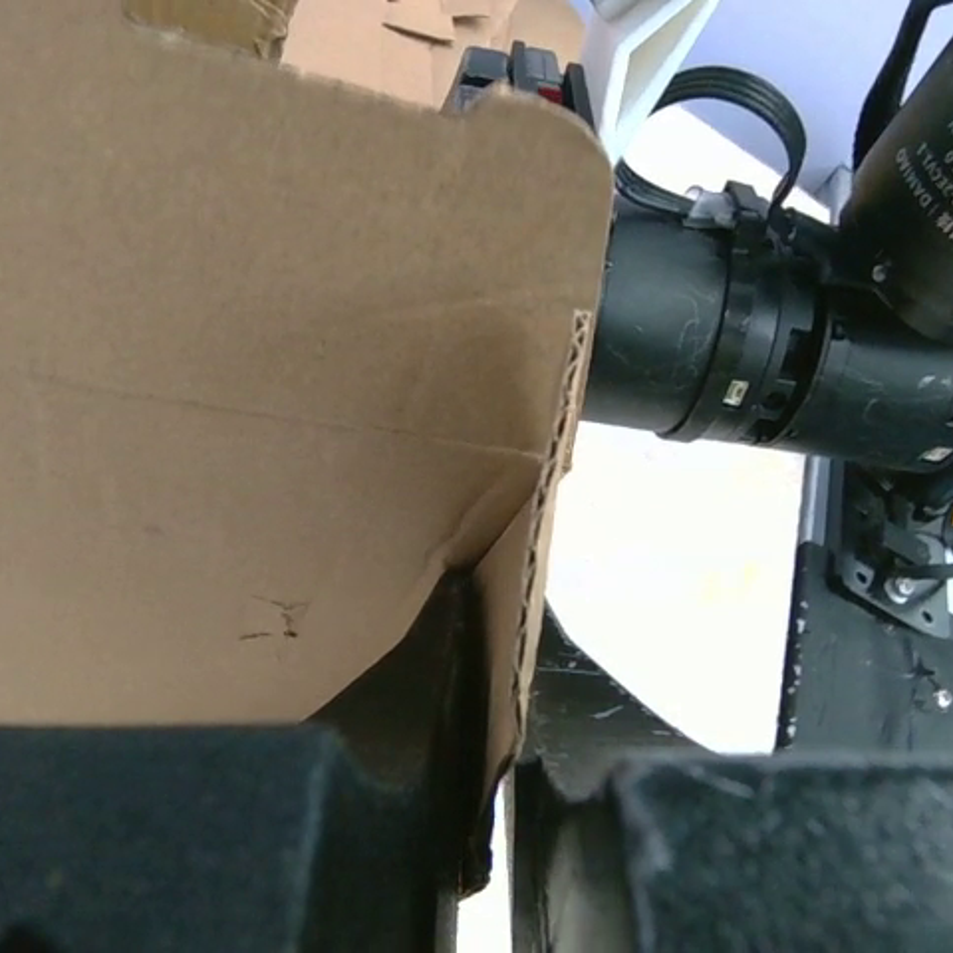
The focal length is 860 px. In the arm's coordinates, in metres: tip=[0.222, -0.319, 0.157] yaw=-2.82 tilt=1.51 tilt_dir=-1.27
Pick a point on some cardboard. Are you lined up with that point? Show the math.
Cardboard: pixel (114, 308)
Where the gripper would land if lowered straight down: (297, 803)
Offset right in the picture: about -0.066 m
Offset up in the picture: about 0.007 m
Picture right, in the arm's axes = (cos(yaw), sin(yaw)) = (cos(-2.82), sin(-2.82)) = (-0.949, -0.316)
Picture up, in the arm's axes = (-sin(yaw), cos(yaw)) = (0.316, -0.949)
Move = offset right * picture right + offset up * picture up = -0.066 * (-0.949, -0.316) + 0.007 * (0.316, -0.949) = (0.065, 0.014) m
Target = tip + move = (0.222, -0.319) + (0.065, 0.014) = (0.287, -0.305) m
Distance to move = sqrt(0.065^2 + 0.014^2) = 0.066 m
Lined up (within 0.02 m)? 0.066 >= 0.02, so no
